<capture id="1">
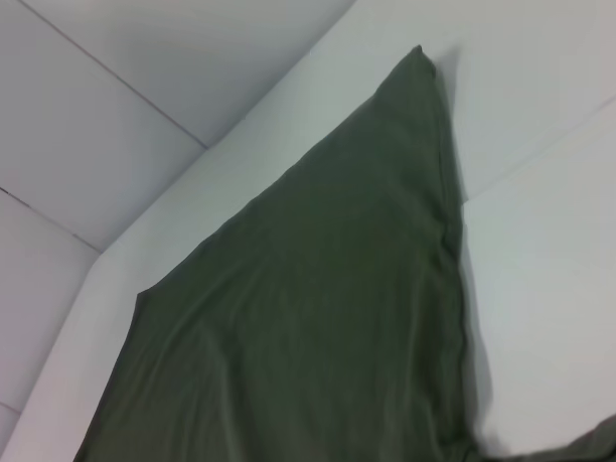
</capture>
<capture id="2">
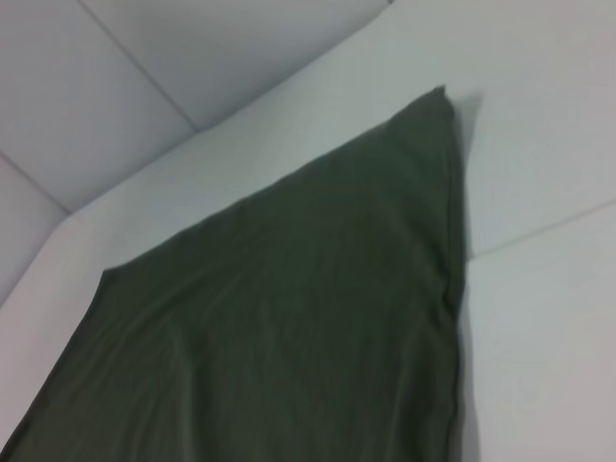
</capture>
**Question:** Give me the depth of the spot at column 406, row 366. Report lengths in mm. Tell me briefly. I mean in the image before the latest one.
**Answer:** Depth: 343 mm.

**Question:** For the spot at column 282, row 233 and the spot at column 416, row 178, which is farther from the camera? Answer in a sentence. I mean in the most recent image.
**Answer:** The spot at column 282, row 233 is farther.

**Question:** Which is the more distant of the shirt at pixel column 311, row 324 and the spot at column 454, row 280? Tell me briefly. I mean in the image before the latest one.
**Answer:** Probably the shirt at pixel column 311, row 324.

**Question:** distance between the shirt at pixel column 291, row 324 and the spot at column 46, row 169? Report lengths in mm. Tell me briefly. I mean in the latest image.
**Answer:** Straight line: 868 mm.

